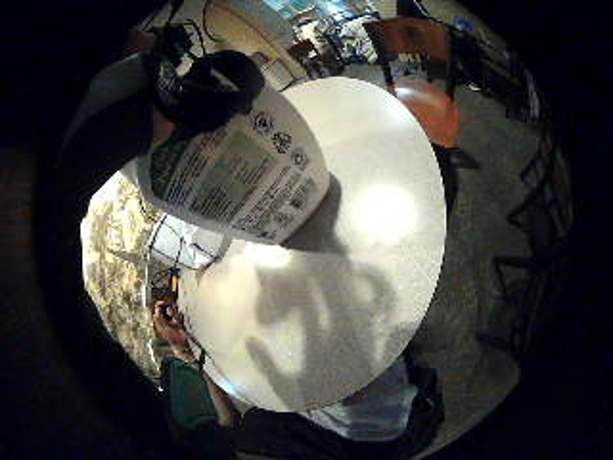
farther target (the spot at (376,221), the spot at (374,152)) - the spot at (374,152)
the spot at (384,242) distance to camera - 10.8 centimeters
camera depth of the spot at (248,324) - 14.3 centimeters
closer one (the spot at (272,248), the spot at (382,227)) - the spot at (382,227)
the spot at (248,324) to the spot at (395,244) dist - 18.4 centimeters
